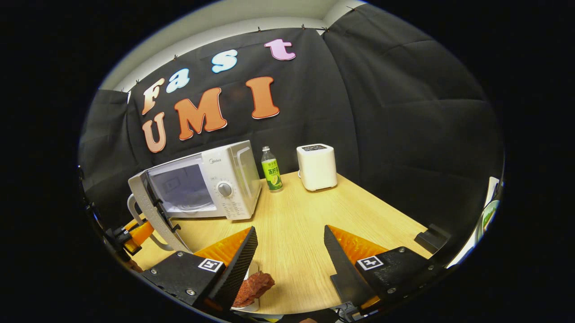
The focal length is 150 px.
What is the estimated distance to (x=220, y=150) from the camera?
0.32 meters

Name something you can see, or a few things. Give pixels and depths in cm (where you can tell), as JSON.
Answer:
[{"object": "green-labelled bottle", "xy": [271, 170], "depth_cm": 55.2}, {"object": "white toaster", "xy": [316, 166], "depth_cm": 45.8}, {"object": "meat", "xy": [254, 287]}, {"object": "wooden table", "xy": [305, 211], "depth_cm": 38.4}, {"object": "white microwave", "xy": [224, 179], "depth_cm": 33.8}]

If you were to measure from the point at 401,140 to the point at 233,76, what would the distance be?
0.99 meters

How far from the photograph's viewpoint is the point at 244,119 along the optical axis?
2.400ft

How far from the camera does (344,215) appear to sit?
0.31m

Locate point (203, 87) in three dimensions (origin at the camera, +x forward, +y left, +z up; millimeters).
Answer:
(636, 526, 546)

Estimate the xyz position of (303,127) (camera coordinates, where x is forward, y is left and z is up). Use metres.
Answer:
(0.777, -0.086, 0.247)

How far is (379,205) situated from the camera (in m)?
0.30

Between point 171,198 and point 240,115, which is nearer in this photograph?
point 171,198

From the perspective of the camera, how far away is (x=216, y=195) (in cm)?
34.9

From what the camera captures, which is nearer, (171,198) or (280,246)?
(280,246)

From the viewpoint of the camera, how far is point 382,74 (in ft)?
1.49

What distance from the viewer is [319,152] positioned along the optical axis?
44.6 cm

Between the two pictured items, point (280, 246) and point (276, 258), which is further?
point (280, 246)

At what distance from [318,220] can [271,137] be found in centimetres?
58.3

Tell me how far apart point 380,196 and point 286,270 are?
753 mm

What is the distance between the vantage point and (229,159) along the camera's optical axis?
0.33m

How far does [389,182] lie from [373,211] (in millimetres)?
488
